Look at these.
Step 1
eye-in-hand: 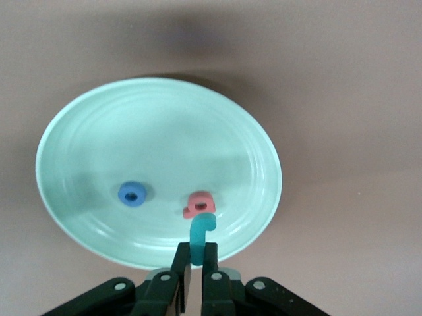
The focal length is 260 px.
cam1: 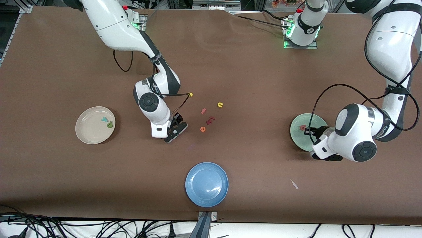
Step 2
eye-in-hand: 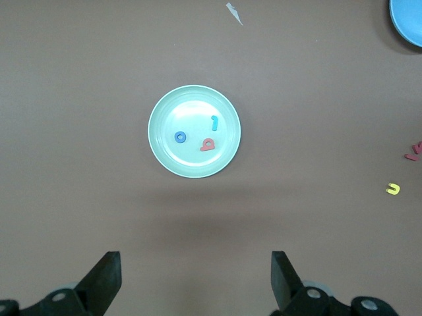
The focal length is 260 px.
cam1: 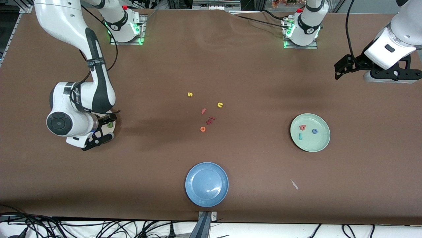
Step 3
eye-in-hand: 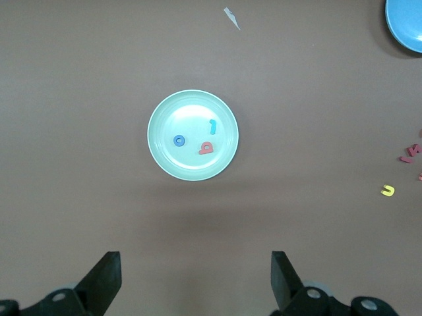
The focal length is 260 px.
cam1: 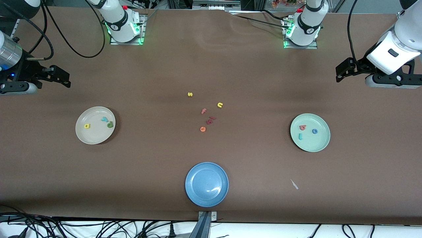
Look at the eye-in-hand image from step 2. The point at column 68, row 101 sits 56.5 centimeters from the camera.
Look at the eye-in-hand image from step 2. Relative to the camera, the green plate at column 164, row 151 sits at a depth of 56.3 centimeters.
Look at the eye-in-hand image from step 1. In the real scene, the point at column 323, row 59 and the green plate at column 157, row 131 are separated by 13.7 centimeters, point to point.
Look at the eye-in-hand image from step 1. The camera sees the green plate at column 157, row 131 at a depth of 20.5 centimeters.
